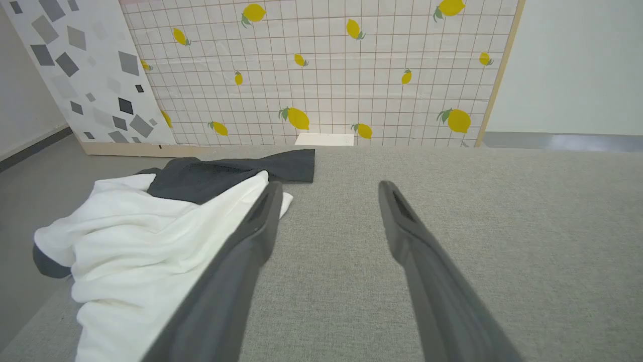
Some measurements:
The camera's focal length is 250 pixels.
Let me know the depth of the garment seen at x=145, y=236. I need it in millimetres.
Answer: ~225 millimetres.
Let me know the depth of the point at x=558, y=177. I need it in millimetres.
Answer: ~332 millimetres.
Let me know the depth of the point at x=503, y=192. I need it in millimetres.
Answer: ~307 millimetres.
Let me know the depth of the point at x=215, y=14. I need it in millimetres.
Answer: ~776 millimetres.
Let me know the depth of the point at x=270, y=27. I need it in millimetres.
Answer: ~779 millimetres.
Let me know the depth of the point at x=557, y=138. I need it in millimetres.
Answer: ~1042 millimetres.
